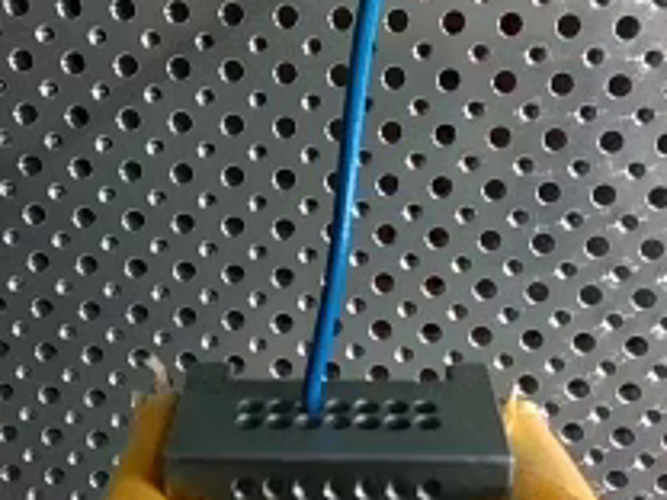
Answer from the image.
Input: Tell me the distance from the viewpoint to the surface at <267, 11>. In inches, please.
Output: It's roughly 13.9 inches from the lens.
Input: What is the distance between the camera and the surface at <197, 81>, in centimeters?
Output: Close to 36.3 centimeters.
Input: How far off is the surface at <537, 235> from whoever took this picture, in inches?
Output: It's about 14.7 inches away.
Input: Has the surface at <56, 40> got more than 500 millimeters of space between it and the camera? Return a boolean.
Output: False
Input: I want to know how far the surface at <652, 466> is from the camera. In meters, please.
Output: It's roughly 0.395 meters from the lens.
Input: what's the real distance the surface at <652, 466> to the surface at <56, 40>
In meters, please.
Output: My estimate is 0.289 meters.
